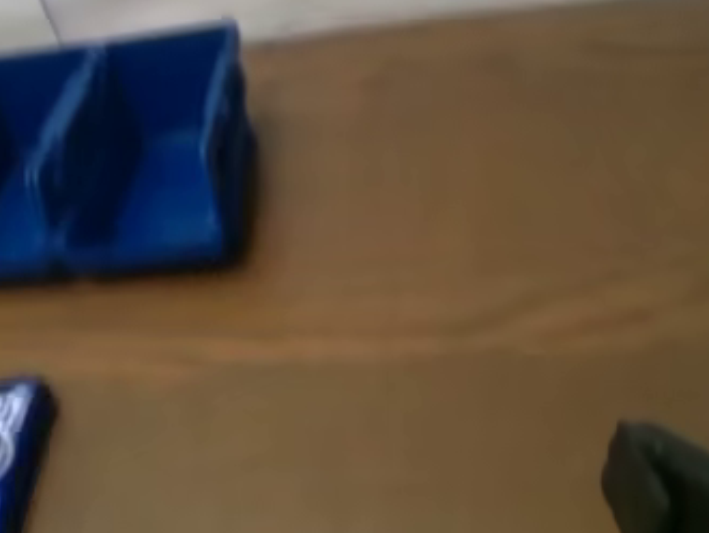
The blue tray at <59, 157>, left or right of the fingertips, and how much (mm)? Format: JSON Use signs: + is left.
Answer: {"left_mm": 132}
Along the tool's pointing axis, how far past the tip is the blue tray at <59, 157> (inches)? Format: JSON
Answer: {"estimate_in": 11.1}
